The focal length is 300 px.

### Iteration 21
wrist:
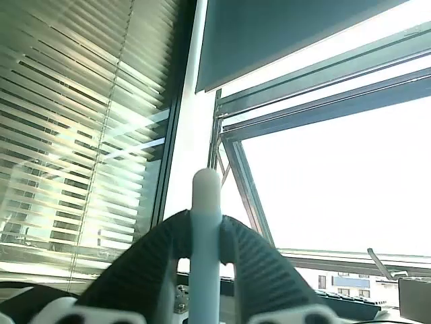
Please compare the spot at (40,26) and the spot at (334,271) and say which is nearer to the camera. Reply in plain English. The spot at (40,26) is closer to the camera.
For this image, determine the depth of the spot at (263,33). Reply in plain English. The spot at (263,33) sits about 638 mm away.

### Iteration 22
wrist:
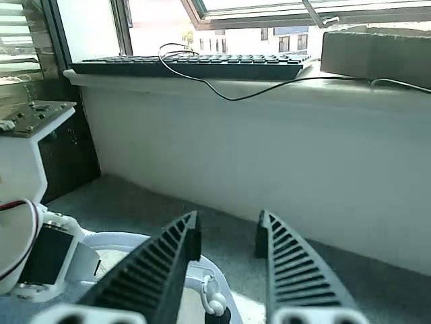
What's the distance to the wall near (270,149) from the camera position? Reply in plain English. Close to 475 mm.
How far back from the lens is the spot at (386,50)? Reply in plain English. Its depth is about 321 mm.
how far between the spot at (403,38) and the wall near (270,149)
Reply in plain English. My estimate is 226 mm.
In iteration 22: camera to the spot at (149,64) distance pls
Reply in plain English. It's about 470 mm away.
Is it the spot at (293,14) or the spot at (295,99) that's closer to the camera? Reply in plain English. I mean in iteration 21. Pretty sure it's the spot at (293,14).
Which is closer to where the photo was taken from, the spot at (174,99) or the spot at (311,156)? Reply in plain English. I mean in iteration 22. The spot at (311,156) sits closer.
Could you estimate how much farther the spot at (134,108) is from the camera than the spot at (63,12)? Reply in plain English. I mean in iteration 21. Roughly 106 mm.
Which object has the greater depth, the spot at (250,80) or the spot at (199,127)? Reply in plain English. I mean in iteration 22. The spot at (199,127).
